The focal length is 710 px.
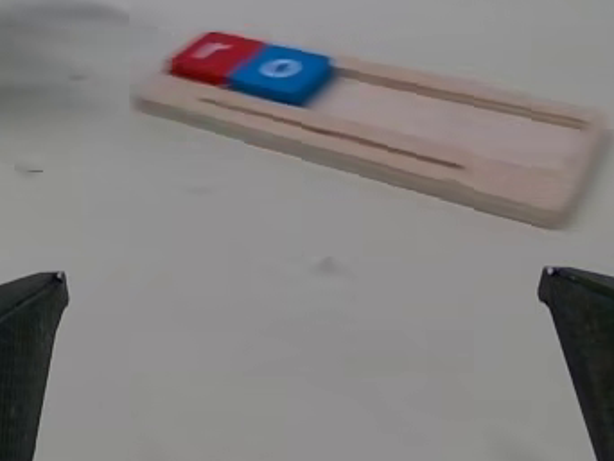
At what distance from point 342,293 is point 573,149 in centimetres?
9.4

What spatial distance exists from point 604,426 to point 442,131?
16.8cm

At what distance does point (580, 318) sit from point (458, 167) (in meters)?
0.138

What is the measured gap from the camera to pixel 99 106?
0.913ft

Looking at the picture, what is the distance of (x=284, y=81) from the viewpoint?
0.884 feet

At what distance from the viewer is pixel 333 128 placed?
25.1 cm

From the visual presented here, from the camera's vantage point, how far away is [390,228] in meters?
0.218

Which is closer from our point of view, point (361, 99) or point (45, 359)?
point (45, 359)

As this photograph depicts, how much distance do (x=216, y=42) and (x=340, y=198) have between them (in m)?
0.107

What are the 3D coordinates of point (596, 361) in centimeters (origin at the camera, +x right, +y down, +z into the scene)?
(3.6, 1.7, 9.4)

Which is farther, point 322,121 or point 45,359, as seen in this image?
point 322,121

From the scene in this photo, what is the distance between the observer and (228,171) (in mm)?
244

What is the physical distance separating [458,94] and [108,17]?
0.574 ft

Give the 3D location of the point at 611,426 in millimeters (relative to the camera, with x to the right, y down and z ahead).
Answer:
(36, 24, 90)

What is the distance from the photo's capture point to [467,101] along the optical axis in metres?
0.260

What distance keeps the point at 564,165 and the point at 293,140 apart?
87mm

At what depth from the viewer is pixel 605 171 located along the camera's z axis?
229mm

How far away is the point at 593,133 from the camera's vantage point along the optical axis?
0.241 meters

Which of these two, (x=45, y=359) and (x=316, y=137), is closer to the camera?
(x=45, y=359)

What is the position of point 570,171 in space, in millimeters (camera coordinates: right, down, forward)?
(80, -18, 228)

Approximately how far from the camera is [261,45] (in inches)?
11.47
